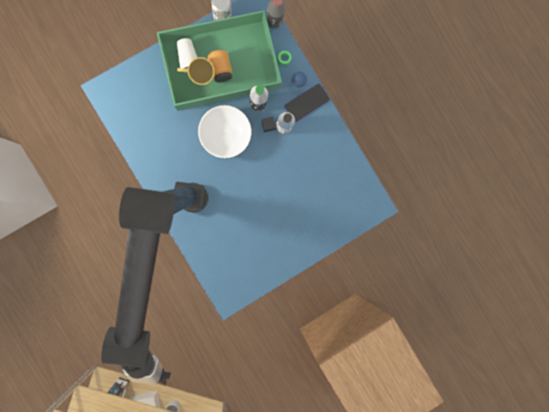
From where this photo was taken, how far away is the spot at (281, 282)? 1.63 metres
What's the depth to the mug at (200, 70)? 1.56 metres
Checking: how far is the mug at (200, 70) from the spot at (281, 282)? 0.80 metres
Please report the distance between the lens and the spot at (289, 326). 2.47 metres
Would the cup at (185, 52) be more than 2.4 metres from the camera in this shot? no
